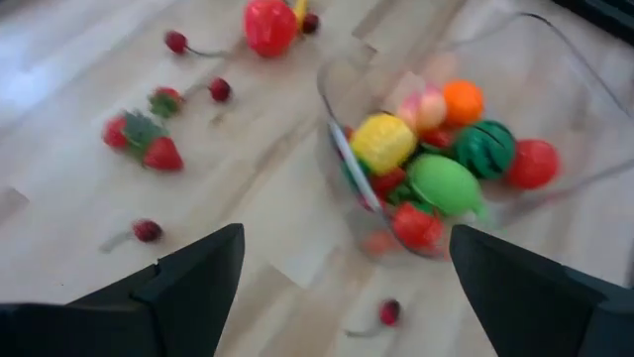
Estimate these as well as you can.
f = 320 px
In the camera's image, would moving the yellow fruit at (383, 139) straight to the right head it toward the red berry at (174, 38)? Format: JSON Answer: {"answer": "no"}
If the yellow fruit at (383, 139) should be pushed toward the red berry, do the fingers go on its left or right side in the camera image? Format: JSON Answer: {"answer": "right"}
